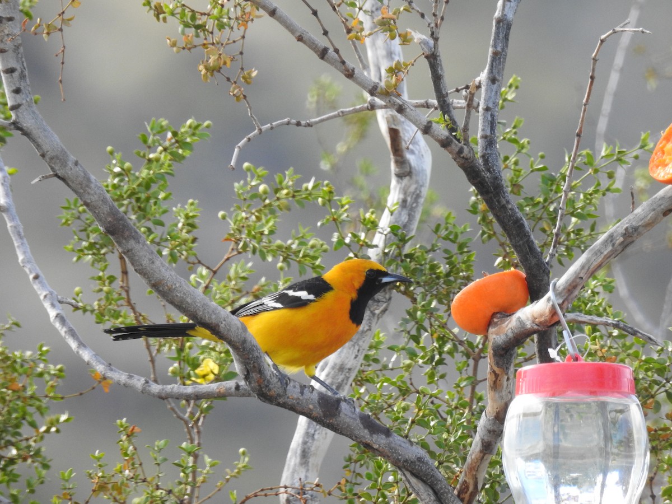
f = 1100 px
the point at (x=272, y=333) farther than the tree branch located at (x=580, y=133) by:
17 cm.
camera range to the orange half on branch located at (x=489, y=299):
71 cm.
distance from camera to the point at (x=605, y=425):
67 cm.
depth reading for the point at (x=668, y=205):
64 cm.
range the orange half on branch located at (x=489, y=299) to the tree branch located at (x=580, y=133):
14 cm.
